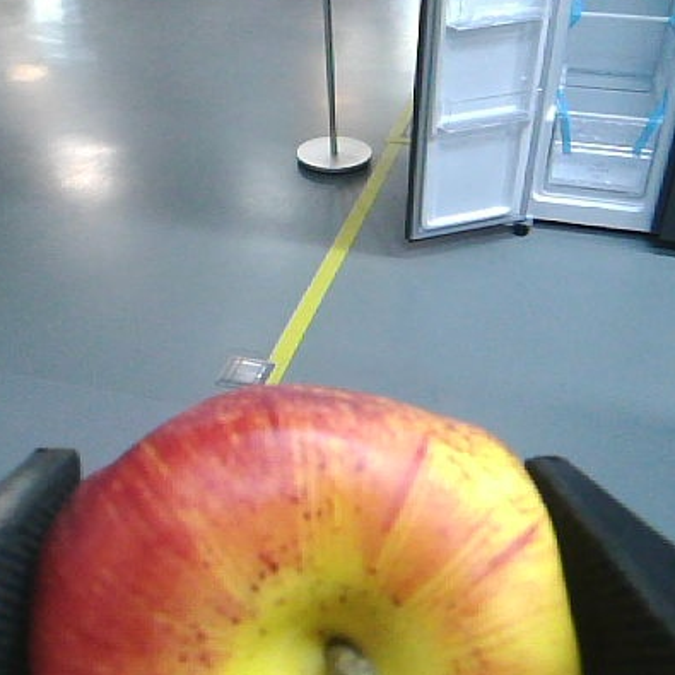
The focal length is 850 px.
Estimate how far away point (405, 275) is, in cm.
238.4
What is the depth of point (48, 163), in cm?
309.7
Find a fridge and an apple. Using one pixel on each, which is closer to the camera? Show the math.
Fridge: at (564, 23), depth ≈ 222.6 cm
Apple: at (310, 561), depth ≈ 10.0 cm
Depths: 10.0 < 222.6
Closer to the camera: apple
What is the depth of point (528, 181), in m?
2.47
